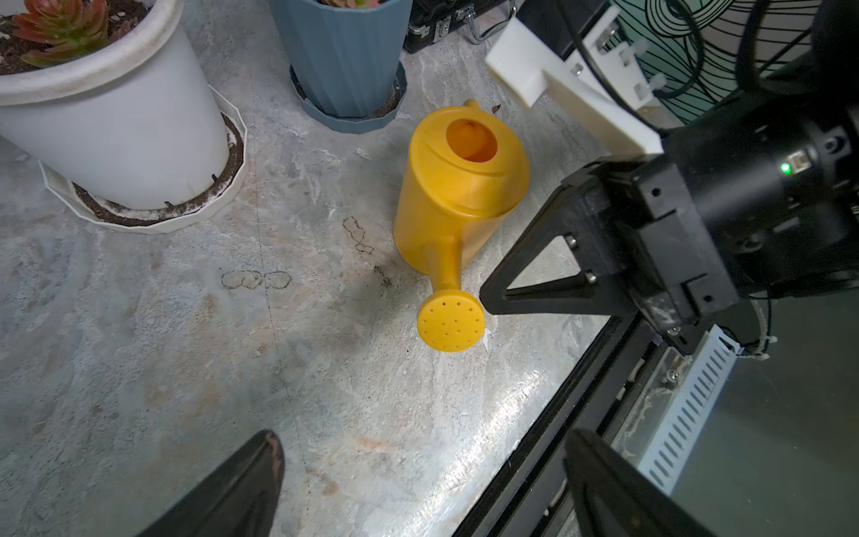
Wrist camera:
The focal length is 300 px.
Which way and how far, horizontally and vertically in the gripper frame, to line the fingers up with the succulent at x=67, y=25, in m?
left 0.238 m, up 0.136 m
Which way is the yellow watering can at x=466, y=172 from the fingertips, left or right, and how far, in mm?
right 28 mm
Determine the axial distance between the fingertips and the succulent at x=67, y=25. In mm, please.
188 mm
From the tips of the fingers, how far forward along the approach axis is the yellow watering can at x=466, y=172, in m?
0.144 m
